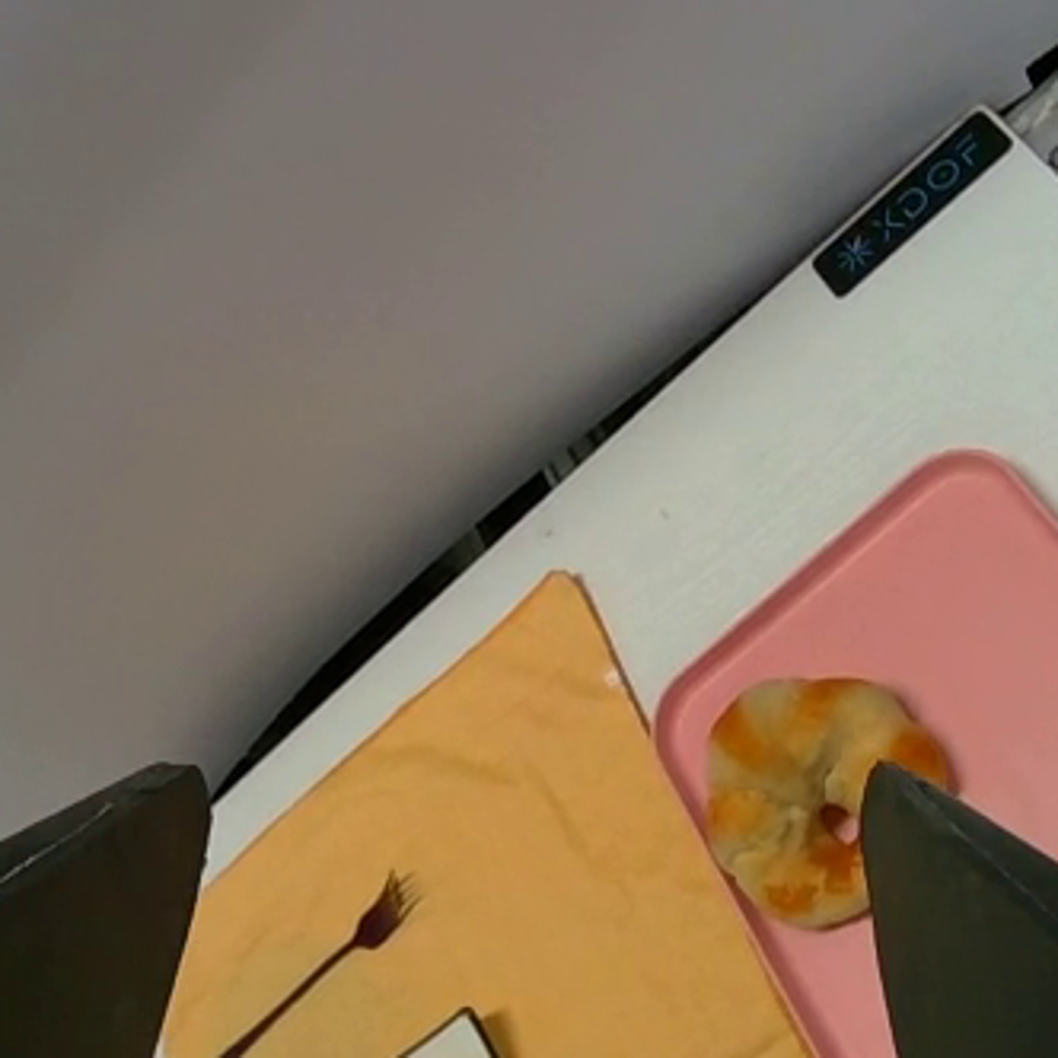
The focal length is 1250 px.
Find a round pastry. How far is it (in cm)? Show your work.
Pixel: (798, 747)
Edge pixels: (739, 884), (882, 689)
Apparent size = sqrt((882 - 739)**2 + (884 - 689)**2) = 242 px
Physical size ~ 10.8 cm
Distance = focal length * physical size / apparent size = 1250 * 10.8 / 242 = 55.8 cm
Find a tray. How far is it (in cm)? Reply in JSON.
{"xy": [954, 597], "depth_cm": 56.9}
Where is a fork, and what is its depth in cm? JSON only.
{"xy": [396, 900], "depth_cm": 73.7}
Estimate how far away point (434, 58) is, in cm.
51.5
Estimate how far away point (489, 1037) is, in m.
0.67
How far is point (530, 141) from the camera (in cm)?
56.5
